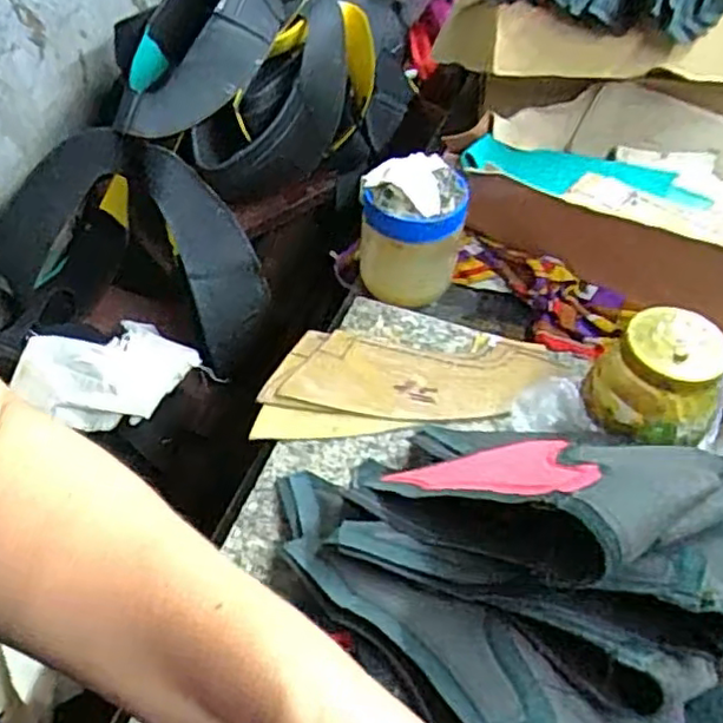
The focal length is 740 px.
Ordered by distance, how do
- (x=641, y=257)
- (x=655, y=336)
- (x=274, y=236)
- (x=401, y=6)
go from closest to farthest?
(x=655, y=336), (x=641, y=257), (x=274, y=236), (x=401, y=6)

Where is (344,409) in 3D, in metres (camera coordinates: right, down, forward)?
(-0.012, 0.032, 0.497)

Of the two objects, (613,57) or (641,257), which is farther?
(613,57)

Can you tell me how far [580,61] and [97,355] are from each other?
0.51 meters

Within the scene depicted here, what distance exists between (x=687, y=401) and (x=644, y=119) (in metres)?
0.34

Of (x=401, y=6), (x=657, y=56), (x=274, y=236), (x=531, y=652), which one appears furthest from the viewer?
(x=401, y=6)

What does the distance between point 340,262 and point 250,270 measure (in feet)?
0.45

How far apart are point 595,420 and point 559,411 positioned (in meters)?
0.02

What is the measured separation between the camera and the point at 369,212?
1.743 feet

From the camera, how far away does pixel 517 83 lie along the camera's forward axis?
63.5cm

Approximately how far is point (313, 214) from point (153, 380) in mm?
324

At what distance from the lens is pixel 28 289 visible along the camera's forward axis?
2.850 ft

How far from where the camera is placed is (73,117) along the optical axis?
2.934ft

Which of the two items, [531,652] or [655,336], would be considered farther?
[655,336]

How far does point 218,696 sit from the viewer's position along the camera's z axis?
0.751 ft

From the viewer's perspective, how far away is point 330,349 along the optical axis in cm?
52.9

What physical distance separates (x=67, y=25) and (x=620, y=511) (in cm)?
85.3

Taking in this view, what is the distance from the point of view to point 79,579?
257mm

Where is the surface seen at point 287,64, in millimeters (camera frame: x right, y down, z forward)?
(-92, -364, 894)

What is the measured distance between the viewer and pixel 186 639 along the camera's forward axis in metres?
0.23

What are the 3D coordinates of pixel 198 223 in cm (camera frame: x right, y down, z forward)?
(-17.4, -14.8, 77.7)

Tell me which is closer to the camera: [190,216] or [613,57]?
[613,57]

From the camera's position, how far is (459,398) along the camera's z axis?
1.647 ft
